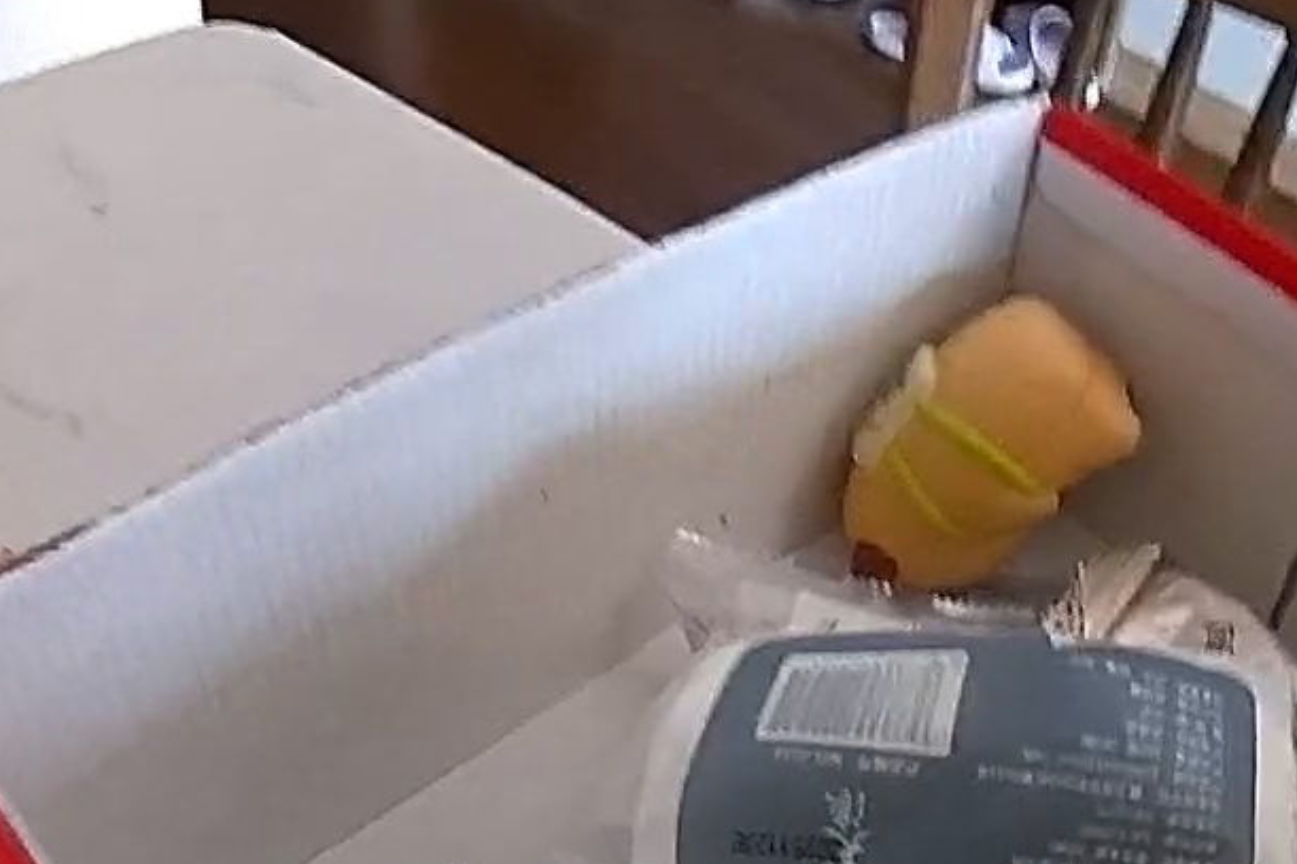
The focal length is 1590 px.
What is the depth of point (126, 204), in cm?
44.9
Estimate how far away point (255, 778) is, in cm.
27.6
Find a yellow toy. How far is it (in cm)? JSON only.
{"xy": [1000, 419], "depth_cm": 35.2}
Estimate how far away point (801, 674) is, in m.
0.262
